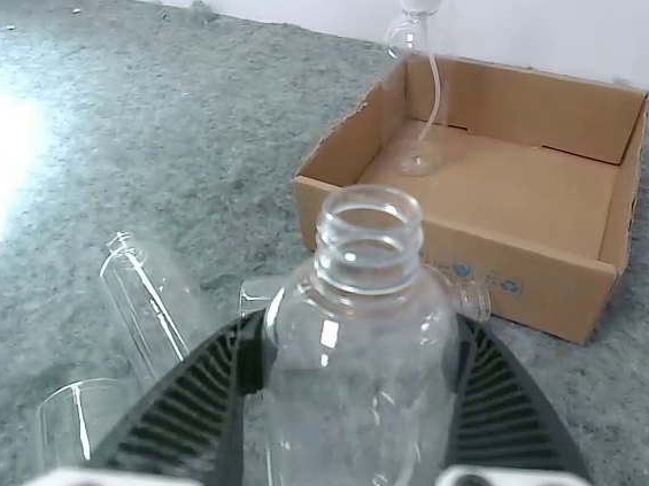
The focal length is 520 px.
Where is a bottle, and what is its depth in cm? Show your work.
Position in the image: (362, 332)
Opposite edges: (264, 340), (460, 340)
Apparent size = 460 - 264 = 196 px
Physical size ~ 4.3 cm
Distance from the camera = focal length * physical size / apparent size = 520 * 4.3 / 196 = 11.4 cm
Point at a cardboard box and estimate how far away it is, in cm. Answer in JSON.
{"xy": [527, 206], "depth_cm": 32.6}
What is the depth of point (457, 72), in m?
0.355
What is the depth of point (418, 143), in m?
0.363
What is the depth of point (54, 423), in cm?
23.8
